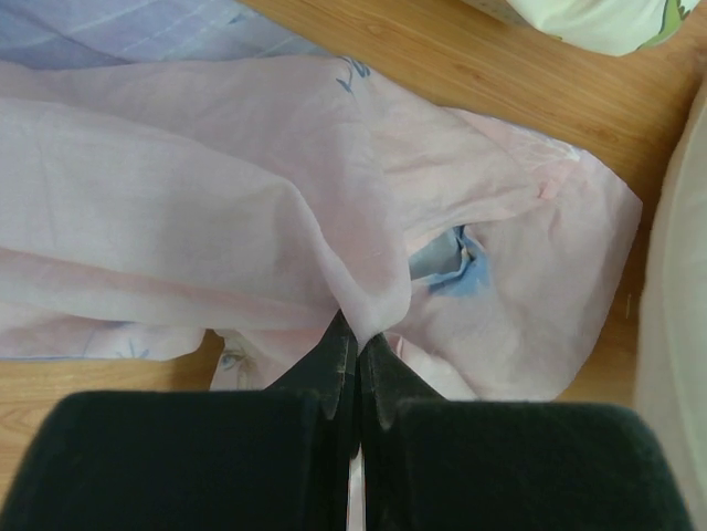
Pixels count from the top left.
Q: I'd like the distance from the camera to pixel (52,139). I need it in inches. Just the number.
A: 6.8
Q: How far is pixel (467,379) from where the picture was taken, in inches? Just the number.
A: 12.3
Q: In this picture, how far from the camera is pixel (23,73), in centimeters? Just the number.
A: 21.4
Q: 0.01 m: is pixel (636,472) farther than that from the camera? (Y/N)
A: Y.
